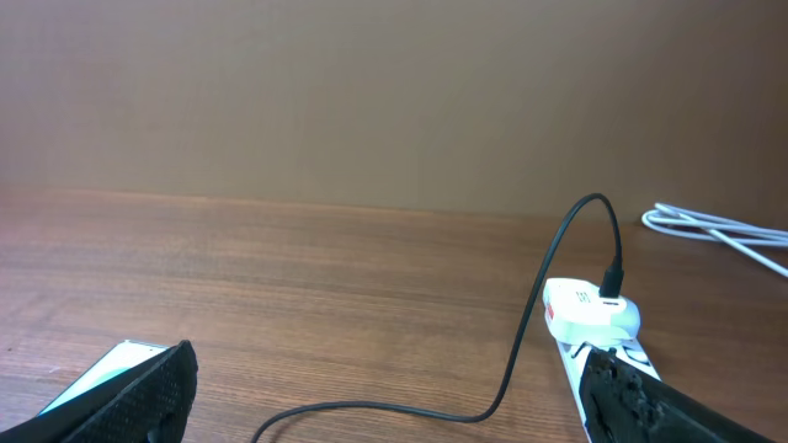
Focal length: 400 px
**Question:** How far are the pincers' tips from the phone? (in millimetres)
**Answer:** 338 millimeters

